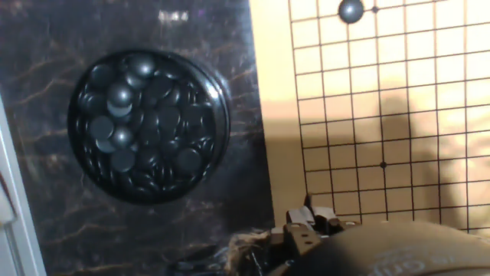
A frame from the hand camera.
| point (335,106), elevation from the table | 0 mm |
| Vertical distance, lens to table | 320 mm |
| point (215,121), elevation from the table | 45 mm |
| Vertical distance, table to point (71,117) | 52 mm |
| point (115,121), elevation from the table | 42 mm |
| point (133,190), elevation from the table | 50 mm |
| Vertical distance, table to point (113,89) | 47 mm |
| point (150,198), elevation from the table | 50 mm |
